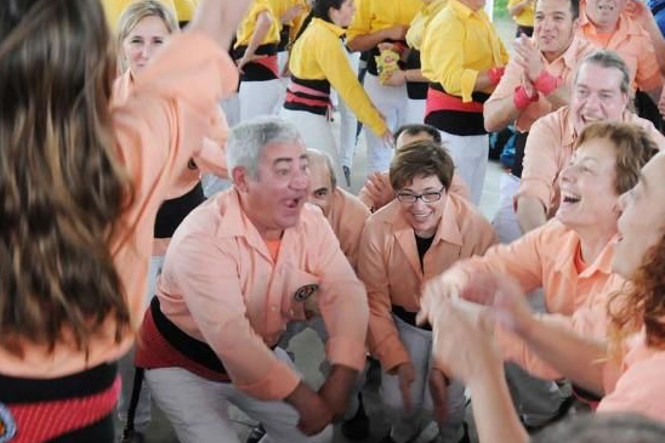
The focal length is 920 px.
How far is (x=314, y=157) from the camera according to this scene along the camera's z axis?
150 inches

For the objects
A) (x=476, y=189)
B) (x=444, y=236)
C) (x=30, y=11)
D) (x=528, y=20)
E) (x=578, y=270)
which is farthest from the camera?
(x=528, y=20)

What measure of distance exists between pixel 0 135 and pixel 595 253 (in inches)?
81.6

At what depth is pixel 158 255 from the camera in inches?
155

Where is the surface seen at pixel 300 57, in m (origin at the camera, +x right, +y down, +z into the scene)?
(-0.21, -1.11, 6.37)

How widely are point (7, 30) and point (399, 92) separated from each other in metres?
6.09

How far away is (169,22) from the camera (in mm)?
4150

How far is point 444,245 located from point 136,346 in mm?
1259

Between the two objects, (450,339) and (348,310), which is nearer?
(450,339)

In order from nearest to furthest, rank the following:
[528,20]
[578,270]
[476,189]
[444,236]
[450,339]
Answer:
[450,339] < [578,270] < [444,236] < [476,189] < [528,20]

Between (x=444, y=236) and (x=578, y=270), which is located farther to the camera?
(x=444, y=236)

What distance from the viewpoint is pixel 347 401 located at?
3104 millimetres

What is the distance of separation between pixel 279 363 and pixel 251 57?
5.24m

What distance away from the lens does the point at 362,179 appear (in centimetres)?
827

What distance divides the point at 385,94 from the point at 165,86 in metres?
5.86

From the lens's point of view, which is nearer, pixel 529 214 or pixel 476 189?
pixel 529 214

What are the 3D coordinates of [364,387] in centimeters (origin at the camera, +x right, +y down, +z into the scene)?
(15, 78, 430)

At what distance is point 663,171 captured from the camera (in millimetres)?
1885

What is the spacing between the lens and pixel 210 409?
9.92 feet

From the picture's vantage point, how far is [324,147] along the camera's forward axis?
6.75 metres

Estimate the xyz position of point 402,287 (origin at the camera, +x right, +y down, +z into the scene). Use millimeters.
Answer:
(283, 266, 3711)

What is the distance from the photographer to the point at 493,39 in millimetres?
5585

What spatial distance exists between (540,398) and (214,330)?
5.64 feet
